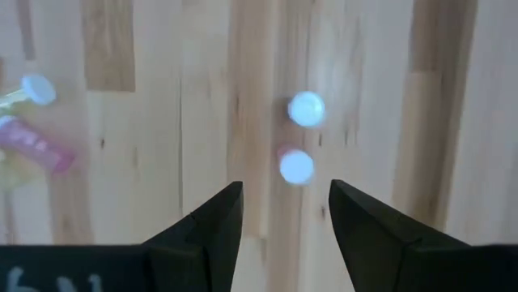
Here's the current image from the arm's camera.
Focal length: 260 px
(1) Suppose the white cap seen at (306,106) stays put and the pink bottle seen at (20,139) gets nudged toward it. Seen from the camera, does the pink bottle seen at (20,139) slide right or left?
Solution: Right.
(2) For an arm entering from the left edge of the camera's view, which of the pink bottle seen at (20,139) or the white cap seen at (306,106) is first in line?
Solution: The pink bottle.
